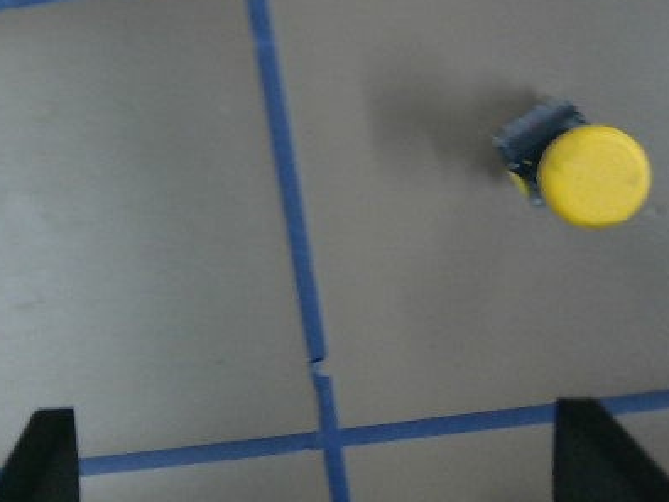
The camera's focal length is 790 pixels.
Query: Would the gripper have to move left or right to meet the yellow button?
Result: right
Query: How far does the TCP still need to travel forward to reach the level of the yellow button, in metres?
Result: 0.132
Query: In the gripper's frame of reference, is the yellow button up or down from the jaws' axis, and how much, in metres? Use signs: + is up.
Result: 0.031
